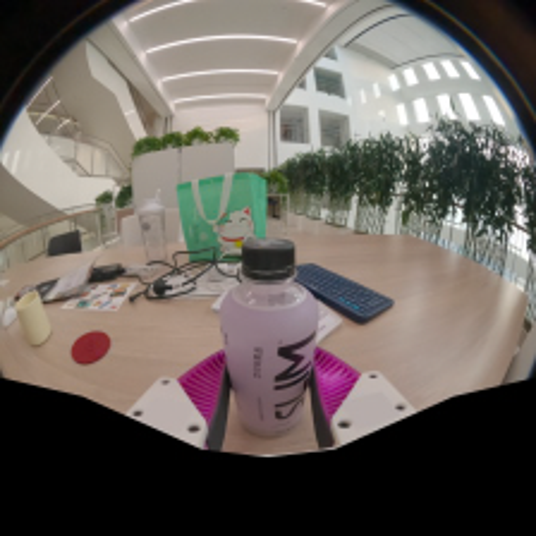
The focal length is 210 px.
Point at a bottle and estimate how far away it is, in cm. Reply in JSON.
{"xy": [269, 321], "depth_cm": 9.1}
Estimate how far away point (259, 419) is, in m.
0.12
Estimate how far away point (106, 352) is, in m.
0.22
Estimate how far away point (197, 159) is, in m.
2.56
